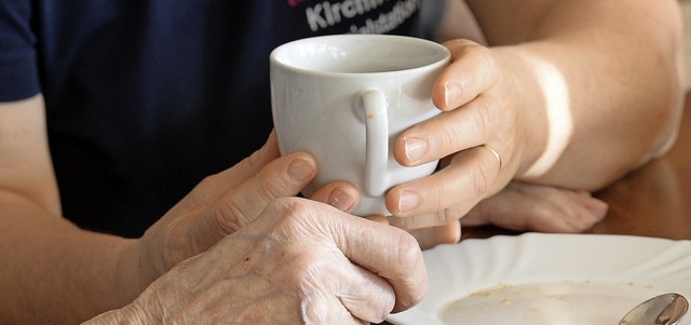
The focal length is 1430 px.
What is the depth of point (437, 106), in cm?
68.0
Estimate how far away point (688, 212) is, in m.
0.852
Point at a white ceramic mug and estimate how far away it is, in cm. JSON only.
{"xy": [354, 106], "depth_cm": 65.0}
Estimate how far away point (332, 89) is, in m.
0.648
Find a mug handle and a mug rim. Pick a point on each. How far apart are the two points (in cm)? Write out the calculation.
Mug handle: at (376, 141), depth ~ 65.5 cm
Mug rim: at (344, 75), depth ~ 64.5 cm
Difference in the image plane ~ 3.3 cm
Depth difference = 65.5 - 64.5 = 1.0 cm
Distance = sqrt(difference in the image plane**2 + depth difference**2) = sqrt(3.3**2 + 1.0**2) = 3.4 cm
